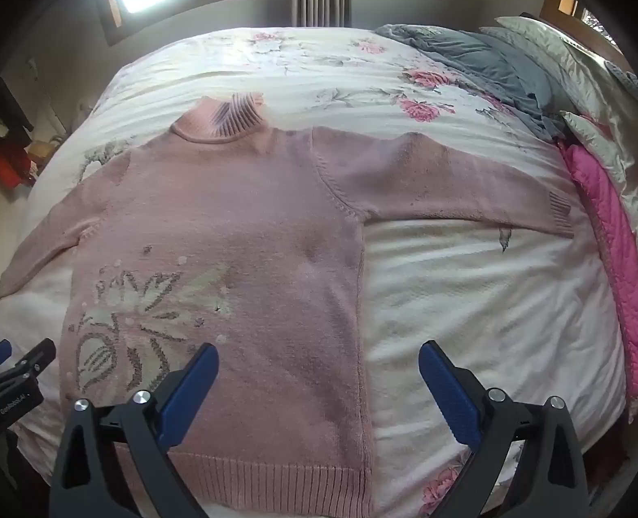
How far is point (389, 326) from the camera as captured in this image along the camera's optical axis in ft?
0.882

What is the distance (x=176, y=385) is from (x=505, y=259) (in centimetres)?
41.0

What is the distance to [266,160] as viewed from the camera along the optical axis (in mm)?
365

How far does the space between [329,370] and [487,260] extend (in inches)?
10.35

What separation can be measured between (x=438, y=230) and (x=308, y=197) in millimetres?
184

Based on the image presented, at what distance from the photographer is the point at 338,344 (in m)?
0.258

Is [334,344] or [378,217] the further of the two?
[378,217]

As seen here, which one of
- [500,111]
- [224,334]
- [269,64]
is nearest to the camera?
[224,334]

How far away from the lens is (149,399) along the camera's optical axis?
60 mm

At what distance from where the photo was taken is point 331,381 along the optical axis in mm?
243

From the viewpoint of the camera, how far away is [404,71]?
520 millimetres

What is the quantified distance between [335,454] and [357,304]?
0.174 m

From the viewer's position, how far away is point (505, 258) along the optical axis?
11.89 inches

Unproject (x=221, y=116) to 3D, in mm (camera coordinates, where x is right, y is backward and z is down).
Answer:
(-186, -399, -277)

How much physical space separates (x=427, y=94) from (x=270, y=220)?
1.541ft

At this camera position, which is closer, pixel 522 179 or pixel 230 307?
pixel 230 307

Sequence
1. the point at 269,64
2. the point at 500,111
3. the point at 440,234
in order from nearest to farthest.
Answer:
1. the point at 440,234
2. the point at 500,111
3. the point at 269,64

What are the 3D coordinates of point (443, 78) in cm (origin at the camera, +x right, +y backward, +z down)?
(35.1, -50.5, -51.9)

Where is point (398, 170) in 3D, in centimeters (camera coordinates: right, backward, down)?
(11.4, -33.3, -12.8)

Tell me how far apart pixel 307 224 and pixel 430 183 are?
0.192m

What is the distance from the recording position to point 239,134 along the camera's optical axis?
363mm

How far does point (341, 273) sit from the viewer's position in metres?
0.294

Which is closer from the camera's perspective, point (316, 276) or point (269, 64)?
point (316, 276)
